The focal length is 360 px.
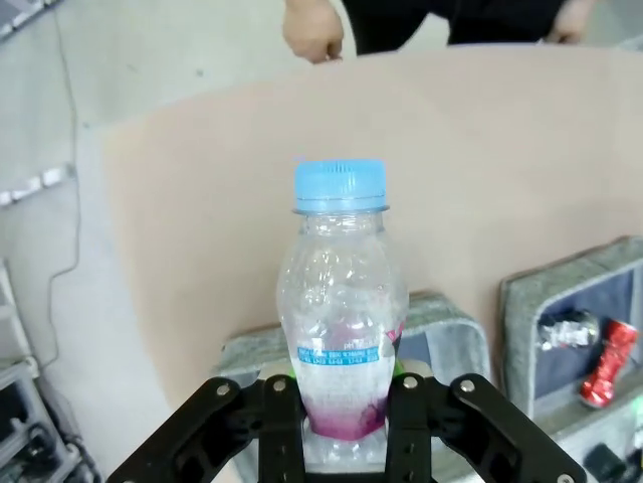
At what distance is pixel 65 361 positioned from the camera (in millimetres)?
1322

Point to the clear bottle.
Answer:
(342,301)

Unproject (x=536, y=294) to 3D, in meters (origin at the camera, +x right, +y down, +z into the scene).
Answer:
(0.225, 0.050, 0.343)

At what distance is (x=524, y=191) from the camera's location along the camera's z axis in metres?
0.39

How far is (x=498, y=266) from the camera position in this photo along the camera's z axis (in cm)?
40.2

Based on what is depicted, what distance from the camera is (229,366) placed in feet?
1.10

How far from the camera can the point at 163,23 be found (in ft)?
3.75

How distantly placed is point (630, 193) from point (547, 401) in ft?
1.07

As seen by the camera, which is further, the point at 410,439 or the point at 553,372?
the point at 553,372

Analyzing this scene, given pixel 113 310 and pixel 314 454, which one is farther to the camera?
pixel 113 310

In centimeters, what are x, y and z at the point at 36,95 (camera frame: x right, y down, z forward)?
(-129.6, -68.2, 115.7)

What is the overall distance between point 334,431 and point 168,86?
1.39 m

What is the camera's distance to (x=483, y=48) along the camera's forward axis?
0.37 meters

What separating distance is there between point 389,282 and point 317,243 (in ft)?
0.08

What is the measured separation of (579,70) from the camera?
369mm

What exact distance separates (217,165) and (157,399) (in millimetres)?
1341

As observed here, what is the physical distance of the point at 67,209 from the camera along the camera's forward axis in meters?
1.24

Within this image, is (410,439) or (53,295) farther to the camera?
(53,295)
